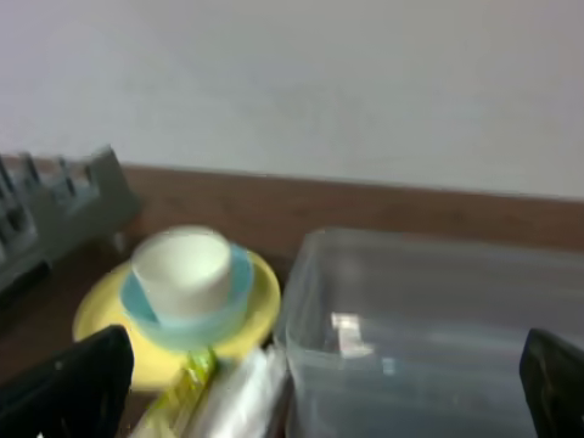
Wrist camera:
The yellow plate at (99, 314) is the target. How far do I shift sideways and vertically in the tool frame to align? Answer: left by 21.4cm, down by 16.9cm
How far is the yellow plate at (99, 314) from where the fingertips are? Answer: 35.6cm
